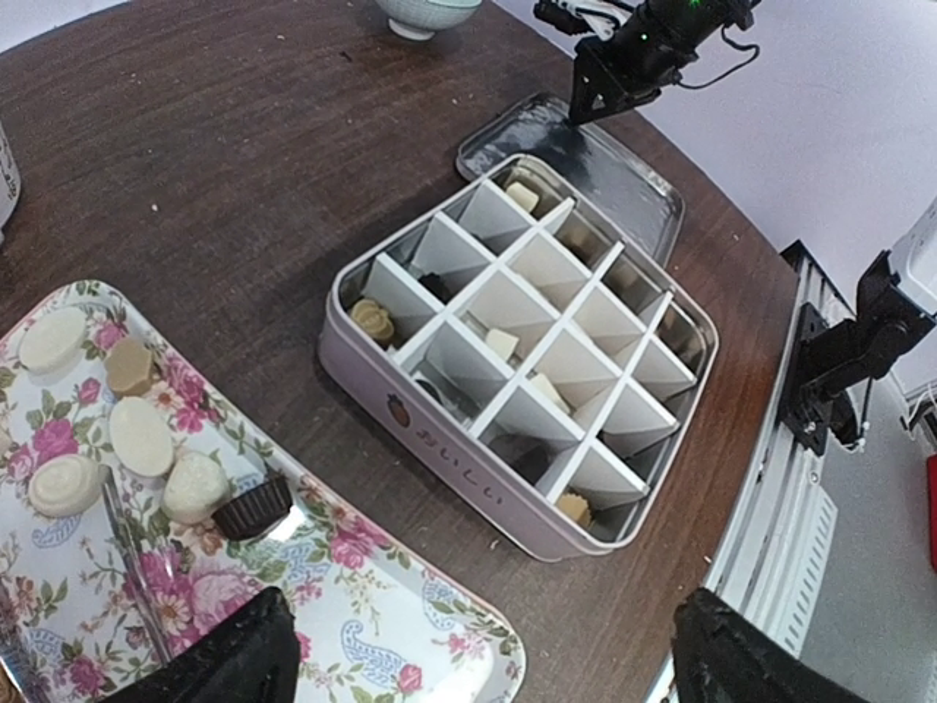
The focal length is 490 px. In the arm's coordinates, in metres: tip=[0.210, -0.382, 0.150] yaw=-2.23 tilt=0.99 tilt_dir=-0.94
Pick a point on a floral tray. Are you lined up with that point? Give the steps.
Floral tray: at (114, 586)
Spot straight below the gripper: (374, 614)
Offset right in the picture: about -0.119 m
Offset up in the picture: about -0.006 m (measured in the arm's xy plane; from this camera angle, the point appears above the landing spot)
Picture right, in the arm's axes = (cos(yaw), sin(yaw)) = (cos(-2.23), sin(-2.23)) = (-0.612, -0.790)
Picture up, in the arm's axes = (-sin(yaw), cos(yaw)) = (0.790, -0.612)
Move = offset right * picture right + offset up * picture up = -0.119 * (-0.612, -0.790) + (-0.006) * (0.790, -0.612) = (0.068, 0.098) m
Target = tip + move = (0.210, -0.382) + (0.068, 0.098) = (0.278, -0.284) m
Length of the move = sqrt(0.068^2 + 0.098^2) = 0.119 m
Lined up (within 0.02 m)? 0.119 >= 0.02, so no
